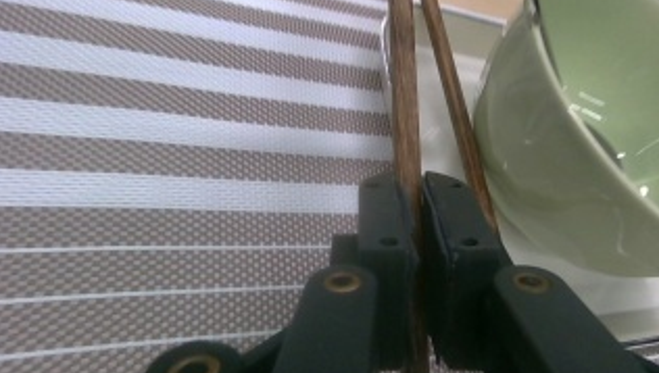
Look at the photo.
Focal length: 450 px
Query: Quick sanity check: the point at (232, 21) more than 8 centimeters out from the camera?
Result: Yes
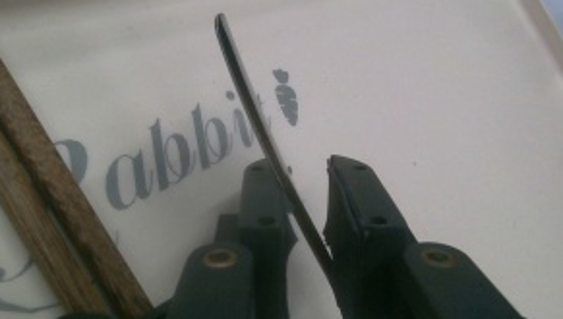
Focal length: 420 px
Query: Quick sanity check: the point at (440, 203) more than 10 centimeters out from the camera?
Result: Yes
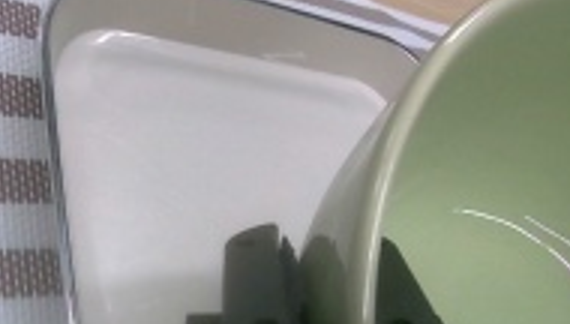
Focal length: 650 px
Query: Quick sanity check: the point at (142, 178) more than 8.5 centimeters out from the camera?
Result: Yes
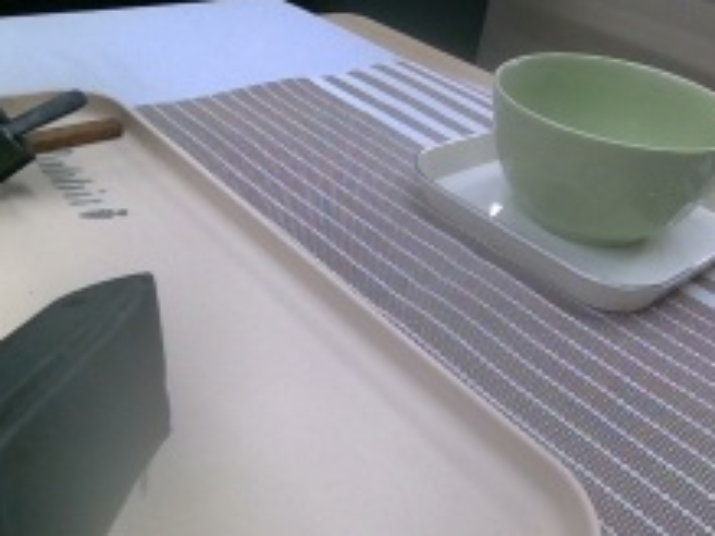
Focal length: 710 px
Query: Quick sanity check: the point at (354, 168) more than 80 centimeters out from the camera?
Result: No
